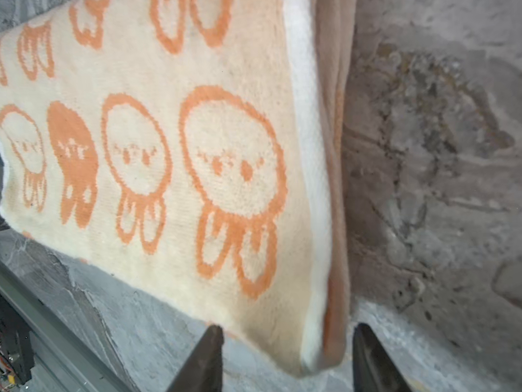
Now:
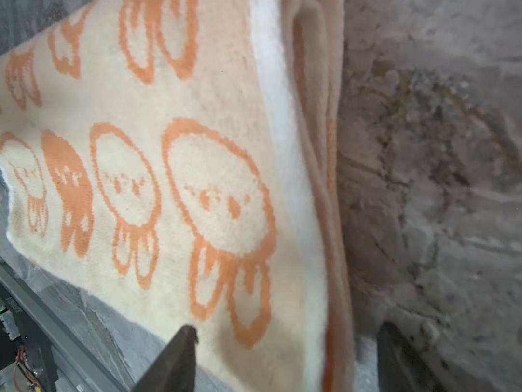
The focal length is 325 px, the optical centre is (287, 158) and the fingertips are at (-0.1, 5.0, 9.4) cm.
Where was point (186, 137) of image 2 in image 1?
[206, 104]
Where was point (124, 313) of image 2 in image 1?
[126, 279]
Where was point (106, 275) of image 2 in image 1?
[108, 244]
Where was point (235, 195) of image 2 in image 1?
[249, 159]
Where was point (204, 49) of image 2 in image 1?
[236, 19]
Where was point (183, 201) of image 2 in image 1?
[195, 169]
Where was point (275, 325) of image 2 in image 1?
[280, 276]
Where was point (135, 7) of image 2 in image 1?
out of view
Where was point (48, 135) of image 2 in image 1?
[55, 107]
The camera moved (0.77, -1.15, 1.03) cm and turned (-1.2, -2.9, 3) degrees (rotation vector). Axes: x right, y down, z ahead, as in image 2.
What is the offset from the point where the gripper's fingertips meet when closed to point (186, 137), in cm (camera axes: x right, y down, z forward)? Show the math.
Match in image 1: (206, 104)
Lens distortion: small
With the camera's turn undone = (206, 104) rotated by (1.2, 2.9, -3) degrees = (220, 102)
Parallax in y = 102 - 137 = -35 px
Pixels from centre = 102 - 158 = -56 px
Depth = (focal length * move down - pixels from centre * move ahead) / parallax = (325 * (-1.15) - (-56) * 1.03) / (-35) = (-373.75 - (-57.68)) / (-35) = -316.07 / (-35) = 9.0 cm
Right of the camera = (x - centre x) * depth / focal length = (186 - 287) * 9.0 / 325 = -2.8 cm
Down from the camera = (y - centre y) * depth / focal length = (137 - 158) * 9.0 / 325 = -0.6 cm
From the fingertips = (right, down, depth) - fingertips = (-2.8, -0.6, 9.0) - (-0.1, 5.0, 9.4) = (-2.7, -5.6, -0.4) cm
If I closed now, would that point be between the fingertips? no
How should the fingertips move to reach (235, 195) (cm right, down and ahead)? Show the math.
Match in image 1: (249, 159)
Lens distortion: small
With the camera's turn undone = (249, 159) rotated by (1.2, 2.9, -3) degrees = (266, 154)
Parallax in y = 154 - 195 = -41 px
Pixels from centre = 154 - 158 = -4 px
Depth = (focal length * move down - pixels from centre * move ahead) / parallax = (325 * (-1.15) - (-4) * 1.03) / (-41) = (-373.75 - (-4.12)) / (-41) = -369.63 / (-41) = 9.0 cm
Right of the camera = (x - centre x) * depth / focal length = (235 - 287) * 9.0 / 325 = -1.4 cm
Down from the camera = (y - centre y) * depth / focal length = (195 - 158) * 9.0 / 325 = 1.0 cm
From the fingertips = (right, down, depth) - fingertips = (-1.4, 1.0, 9.0) - (-0.1, 5.0, 9.4) = (-1.3, -4.0, -0.4) cm
If I closed now, would that point be between the fingertips? no
